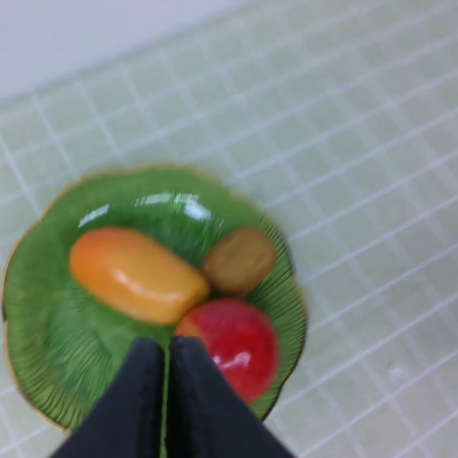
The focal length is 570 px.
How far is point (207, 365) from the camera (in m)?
0.101
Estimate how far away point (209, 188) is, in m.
0.492
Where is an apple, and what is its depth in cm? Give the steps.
Location: (233, 329)
Opposite edges: (201, 305), (274, 378)
Size in the image = sqrt((274 - 201)^2 + (378 - 305)^2) = 103 px
Actual size ≈ 7.1 cm
Distance = focal length * actual size / size in the image = 570 * 7.1 / 103 = 39.3 cm
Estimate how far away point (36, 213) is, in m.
0.514
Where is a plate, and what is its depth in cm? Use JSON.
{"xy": [67, 342], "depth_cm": 46.2}
